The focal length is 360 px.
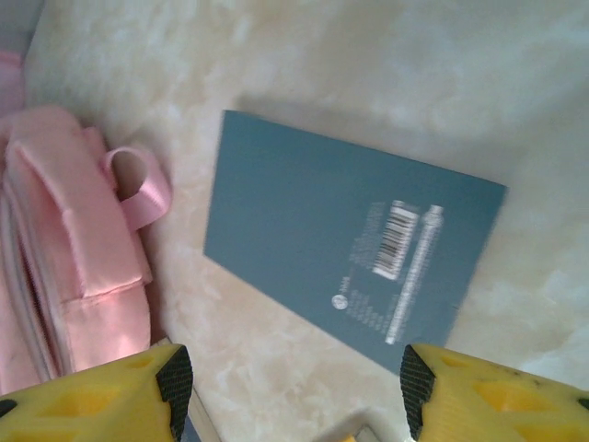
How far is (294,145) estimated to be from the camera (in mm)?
176

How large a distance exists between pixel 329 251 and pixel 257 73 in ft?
0.363

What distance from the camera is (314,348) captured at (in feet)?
0.666

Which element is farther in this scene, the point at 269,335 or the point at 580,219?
the point at 269,335

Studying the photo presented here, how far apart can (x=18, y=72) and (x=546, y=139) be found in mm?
549

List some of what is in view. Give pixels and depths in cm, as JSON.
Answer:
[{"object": "teal book", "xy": [350, 239], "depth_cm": 16.2}]

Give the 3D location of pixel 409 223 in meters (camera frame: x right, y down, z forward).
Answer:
(0.046, -0.001, 0.145)

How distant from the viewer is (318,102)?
18.2 centimetres

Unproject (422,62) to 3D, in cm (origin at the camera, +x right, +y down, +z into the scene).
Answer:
(5.3, -6.7, 14.9)

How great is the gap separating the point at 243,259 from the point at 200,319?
8.6 centimetres

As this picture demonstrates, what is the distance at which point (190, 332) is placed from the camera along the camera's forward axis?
0.276 m

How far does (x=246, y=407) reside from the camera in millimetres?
246

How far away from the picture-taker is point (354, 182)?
158mm

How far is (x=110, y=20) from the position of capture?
292 mm

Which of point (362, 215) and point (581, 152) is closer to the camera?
point (581, 152)

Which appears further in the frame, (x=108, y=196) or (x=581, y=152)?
(x=108, y=196)

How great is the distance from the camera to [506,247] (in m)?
0.138

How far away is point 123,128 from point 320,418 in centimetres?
26.5
